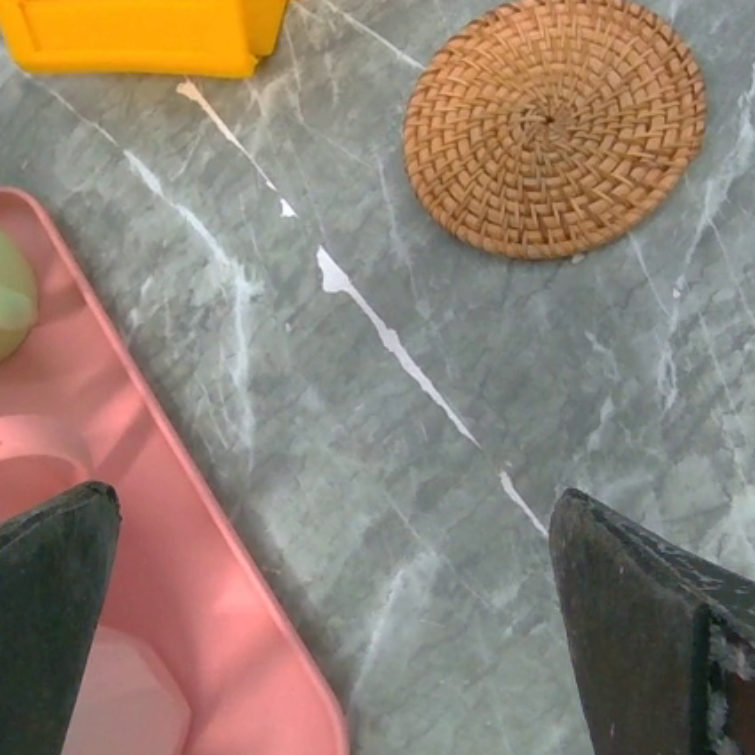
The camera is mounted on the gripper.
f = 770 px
Right now, the pink tray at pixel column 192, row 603 is 0.154 m from the gripper tips.
The Euclidean distance from the gripper fingertips to the yellow bin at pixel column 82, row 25 is 0.262 m.
The lateral offset of the woven-textured disc at pixel column 558, row 105 from the gripper fingertips is 0.076 m to the right.
The approach-axis offset between the TCP and the woven-textured disc at pixel column 558, row 105 is 0.181 m.
